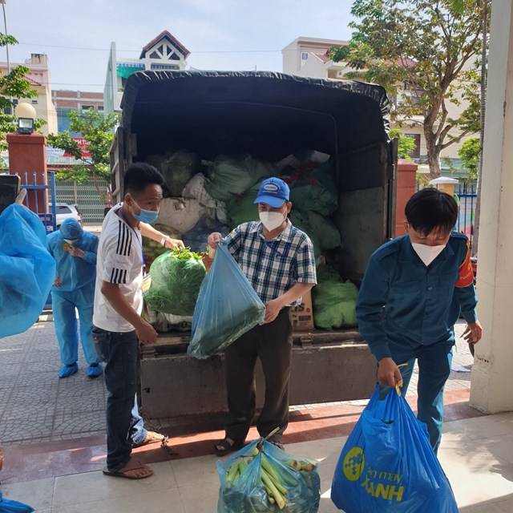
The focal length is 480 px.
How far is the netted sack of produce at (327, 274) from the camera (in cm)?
439.8
